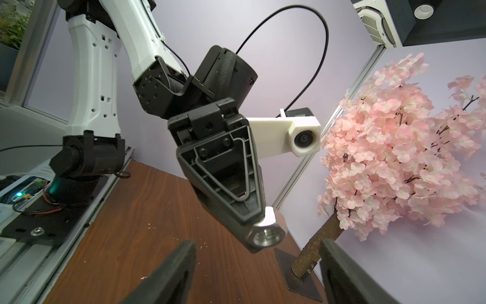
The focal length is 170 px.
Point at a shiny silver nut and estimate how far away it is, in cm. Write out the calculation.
Location: (267, 232)
Edges: (255, 246), (281, 214)
Apparent size = √((281 − 255)² + (246 − 214)²) = 41 px
Actual size ≈ 2.7 cm
Distance from the camera = focal length × actual size / apparent size = 170 × 2.7 / 41 = 11.2 cm
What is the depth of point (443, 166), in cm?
37.6
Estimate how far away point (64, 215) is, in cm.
33.8
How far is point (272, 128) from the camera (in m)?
0.190
